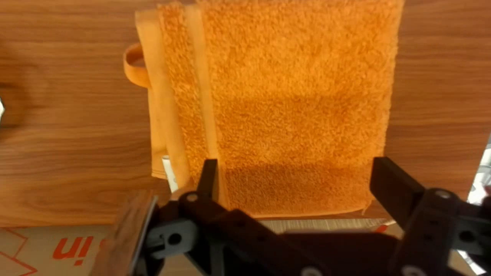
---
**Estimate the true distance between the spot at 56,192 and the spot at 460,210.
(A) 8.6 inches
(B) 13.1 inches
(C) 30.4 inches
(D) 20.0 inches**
B

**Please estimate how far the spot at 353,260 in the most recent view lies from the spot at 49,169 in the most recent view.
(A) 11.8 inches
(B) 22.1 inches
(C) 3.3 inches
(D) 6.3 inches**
A

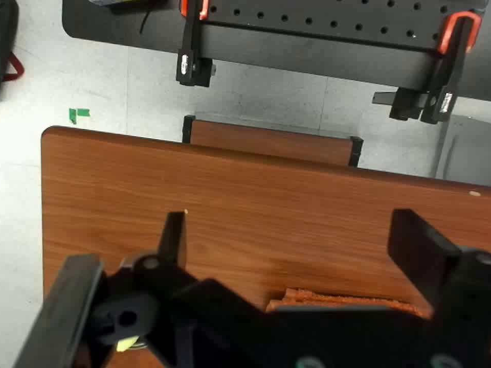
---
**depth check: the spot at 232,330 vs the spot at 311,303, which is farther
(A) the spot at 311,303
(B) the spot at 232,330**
A

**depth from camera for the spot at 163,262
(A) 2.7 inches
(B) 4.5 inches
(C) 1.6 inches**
B

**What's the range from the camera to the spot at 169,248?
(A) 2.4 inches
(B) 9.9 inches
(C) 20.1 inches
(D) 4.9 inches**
D

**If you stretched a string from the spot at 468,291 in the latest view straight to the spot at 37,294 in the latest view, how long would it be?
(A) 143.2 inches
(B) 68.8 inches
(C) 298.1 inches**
B

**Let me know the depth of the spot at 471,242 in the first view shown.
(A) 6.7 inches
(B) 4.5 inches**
B

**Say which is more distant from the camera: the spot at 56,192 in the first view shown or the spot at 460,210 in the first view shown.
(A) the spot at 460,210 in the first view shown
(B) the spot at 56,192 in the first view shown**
B

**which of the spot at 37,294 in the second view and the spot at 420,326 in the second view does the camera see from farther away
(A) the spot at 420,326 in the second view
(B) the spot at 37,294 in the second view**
B

